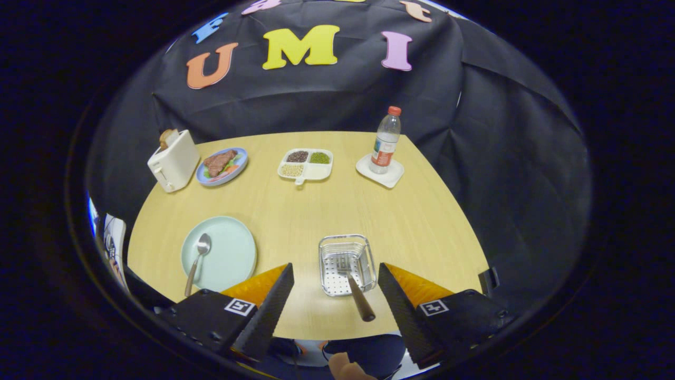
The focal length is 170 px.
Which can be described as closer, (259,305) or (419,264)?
(259,305)

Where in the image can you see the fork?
[354, 293]

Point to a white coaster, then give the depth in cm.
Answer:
[381, 171], 48.9 cm

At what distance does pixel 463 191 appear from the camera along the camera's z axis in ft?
2.620

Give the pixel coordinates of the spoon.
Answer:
[198,258]

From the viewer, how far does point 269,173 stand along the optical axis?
0.491 m

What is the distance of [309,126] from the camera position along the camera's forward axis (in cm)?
79.5

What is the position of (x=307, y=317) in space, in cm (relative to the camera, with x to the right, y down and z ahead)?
(-6.2, 25.0, 21.7)

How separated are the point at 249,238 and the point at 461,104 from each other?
1.106 m

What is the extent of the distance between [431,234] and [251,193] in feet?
1.595

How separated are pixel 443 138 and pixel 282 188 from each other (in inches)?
36.08

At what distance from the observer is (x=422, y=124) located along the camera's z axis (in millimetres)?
787

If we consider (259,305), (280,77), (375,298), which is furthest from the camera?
(280,77)

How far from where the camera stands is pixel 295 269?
0.290 metres

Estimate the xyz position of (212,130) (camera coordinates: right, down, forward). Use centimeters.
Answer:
(-71.2, -40.4, 65.7)

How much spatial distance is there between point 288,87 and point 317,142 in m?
0.364

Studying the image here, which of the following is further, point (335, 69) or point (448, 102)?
point (448, 102)

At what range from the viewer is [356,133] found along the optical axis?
2.359ft

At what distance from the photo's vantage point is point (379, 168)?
0.480 metres

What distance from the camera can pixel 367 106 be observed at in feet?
2.427
